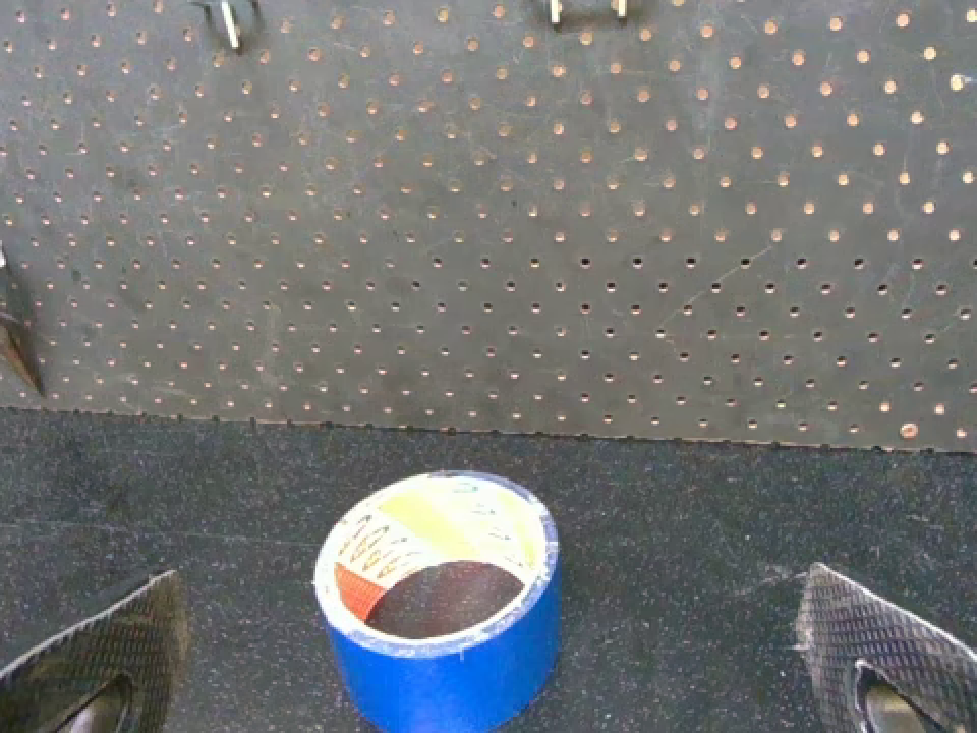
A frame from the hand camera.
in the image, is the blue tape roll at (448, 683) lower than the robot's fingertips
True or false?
True.
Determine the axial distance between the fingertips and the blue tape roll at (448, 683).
Approximately 7.0 centimeters.
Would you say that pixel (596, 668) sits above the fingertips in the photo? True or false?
False.
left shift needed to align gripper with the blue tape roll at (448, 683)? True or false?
True.
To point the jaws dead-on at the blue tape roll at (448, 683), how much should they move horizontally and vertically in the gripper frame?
Left 1.6 centimeters / down 11.9 centimeters.
